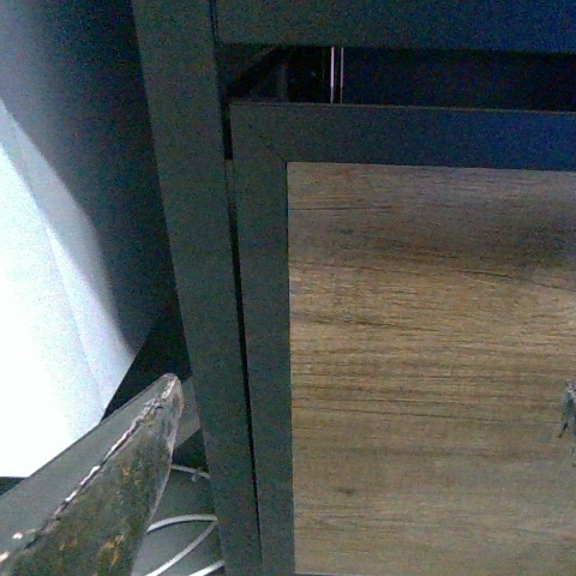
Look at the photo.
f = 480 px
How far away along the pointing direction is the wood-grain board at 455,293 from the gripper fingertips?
0.151 m

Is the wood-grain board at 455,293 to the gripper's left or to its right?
right

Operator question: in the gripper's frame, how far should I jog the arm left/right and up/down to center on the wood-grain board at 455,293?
right: 0.062 m, down: 0.063 m

